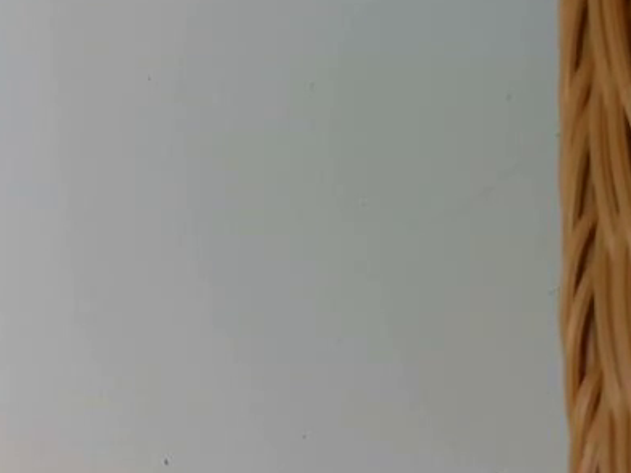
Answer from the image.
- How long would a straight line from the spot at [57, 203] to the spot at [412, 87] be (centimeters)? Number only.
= 10.5
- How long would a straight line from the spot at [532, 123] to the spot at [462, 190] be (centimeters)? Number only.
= 3.1
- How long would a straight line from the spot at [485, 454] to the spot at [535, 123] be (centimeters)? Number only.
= 10.0
